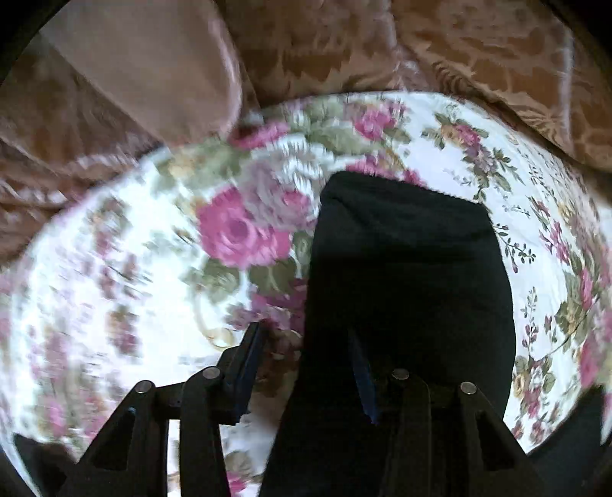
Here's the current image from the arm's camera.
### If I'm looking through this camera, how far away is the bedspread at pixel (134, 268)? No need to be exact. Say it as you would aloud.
Fourteen centimetres.

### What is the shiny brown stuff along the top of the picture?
Brown patterned fabric

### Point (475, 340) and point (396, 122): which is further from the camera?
Point (396, 122).

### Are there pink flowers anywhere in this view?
Yes, there are.

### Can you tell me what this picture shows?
A piece of black cloth lies on a white fabric printed with pink flowers and green leaves, with shiny brown fabric behind it and black gripper fingers in the foreground.

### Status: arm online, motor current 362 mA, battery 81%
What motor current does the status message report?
362 mA

